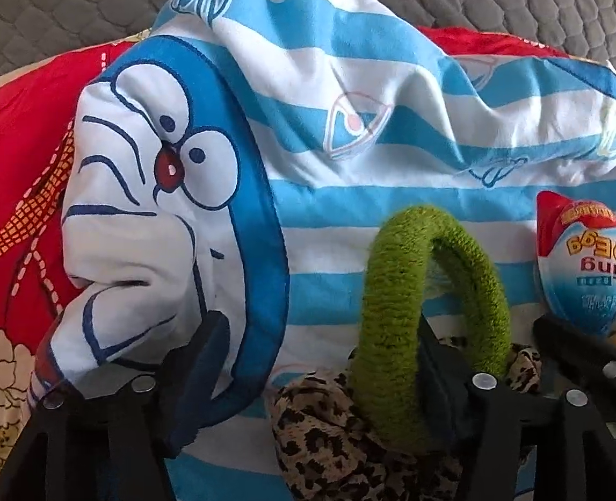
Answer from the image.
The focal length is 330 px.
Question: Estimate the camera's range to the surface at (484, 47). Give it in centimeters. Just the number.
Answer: 22.0

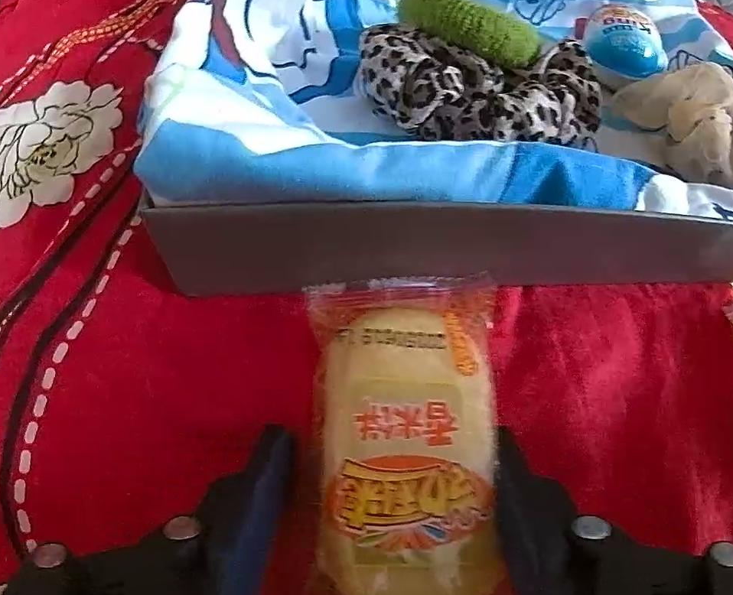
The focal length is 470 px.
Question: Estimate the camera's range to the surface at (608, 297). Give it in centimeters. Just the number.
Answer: 14.5

